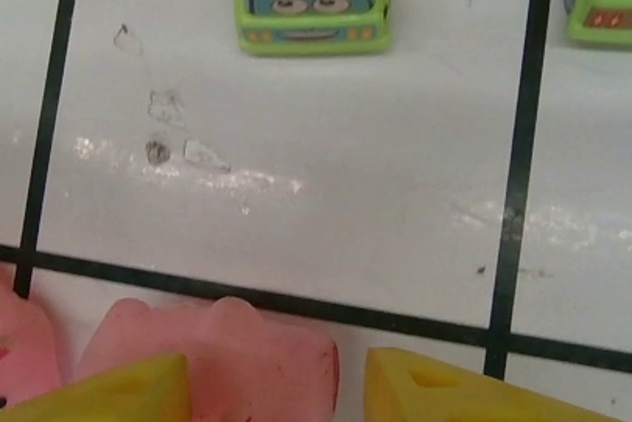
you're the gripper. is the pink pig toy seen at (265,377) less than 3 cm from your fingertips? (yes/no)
yes
